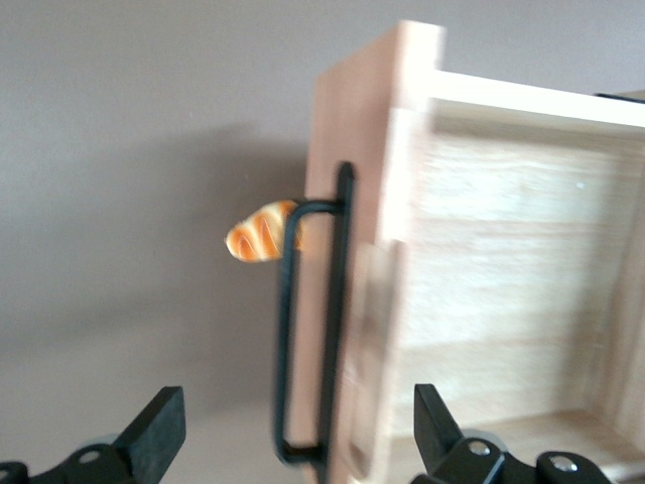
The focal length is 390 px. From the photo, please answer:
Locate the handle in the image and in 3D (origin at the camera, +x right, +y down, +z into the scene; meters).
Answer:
[285,323], at (-0.023, 0.044, 0.226)

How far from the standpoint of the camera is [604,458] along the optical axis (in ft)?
1.095

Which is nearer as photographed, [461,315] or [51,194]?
[461,315]

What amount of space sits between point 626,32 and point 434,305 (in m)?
0.535

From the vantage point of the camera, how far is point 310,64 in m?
0.444

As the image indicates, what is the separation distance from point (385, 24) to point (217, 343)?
436 mm

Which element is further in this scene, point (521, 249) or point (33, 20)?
point (33, 20)

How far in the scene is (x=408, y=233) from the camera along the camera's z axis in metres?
0.175

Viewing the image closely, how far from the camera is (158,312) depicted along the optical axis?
465 millimetres

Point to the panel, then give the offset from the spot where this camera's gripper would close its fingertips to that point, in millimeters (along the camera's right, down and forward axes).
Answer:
(367, 253), offset (32, -49, 27)

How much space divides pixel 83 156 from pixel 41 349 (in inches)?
8.80

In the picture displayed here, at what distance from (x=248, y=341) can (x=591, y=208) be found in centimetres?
40.0

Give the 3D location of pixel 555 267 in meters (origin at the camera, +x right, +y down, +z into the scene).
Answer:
(0.202, 0.018, 0.341)

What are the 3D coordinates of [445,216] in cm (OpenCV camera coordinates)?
(9.1, -2.4, 29.6)

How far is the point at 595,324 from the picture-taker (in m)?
0.373

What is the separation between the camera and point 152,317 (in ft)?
1.525

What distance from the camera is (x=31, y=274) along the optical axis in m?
0.420

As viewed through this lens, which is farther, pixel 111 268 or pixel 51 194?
pixel 111 268

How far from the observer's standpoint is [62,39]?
0.379 m
